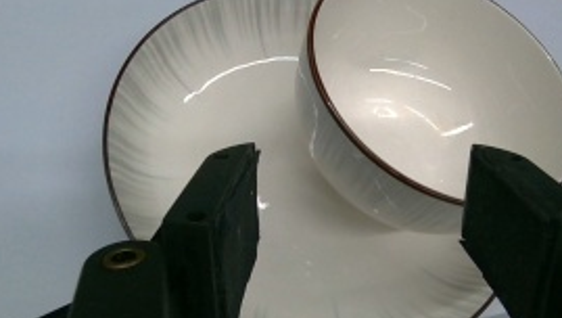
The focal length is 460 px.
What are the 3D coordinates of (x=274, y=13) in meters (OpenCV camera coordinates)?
(-0.003, -0.074, 0.237)

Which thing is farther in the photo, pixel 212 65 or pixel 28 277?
pixel 212 65

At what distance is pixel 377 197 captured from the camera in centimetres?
15.1

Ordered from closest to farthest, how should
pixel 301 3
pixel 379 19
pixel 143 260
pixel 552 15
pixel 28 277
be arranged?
pixel 143 260 < pixel 28 277 < pixel 379 19 < pixel 301 3 < pixel 552 15

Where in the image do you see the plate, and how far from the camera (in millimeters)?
(203, 107), 217 millimeters

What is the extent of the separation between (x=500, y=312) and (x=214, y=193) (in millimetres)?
168

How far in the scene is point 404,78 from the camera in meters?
0.221

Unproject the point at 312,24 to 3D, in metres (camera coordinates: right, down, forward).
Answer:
(0.011, -0.047, 0.159)

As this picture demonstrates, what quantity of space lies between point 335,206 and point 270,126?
0.163 feet

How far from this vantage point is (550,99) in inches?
7.20

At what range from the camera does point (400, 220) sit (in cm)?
15.8

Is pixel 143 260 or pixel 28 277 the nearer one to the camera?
pixel 143 260

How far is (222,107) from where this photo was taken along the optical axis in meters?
0.220

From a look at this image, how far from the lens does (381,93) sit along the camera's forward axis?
223 millimetres

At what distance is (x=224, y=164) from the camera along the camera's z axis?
9.9 cm

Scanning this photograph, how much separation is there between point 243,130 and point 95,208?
0.233 feet

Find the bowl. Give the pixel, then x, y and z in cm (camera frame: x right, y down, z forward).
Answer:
(443,76), at (8.0, -4.1, 21.7)

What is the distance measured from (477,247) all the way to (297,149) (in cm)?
13.0

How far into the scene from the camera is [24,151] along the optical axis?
0.652 feet
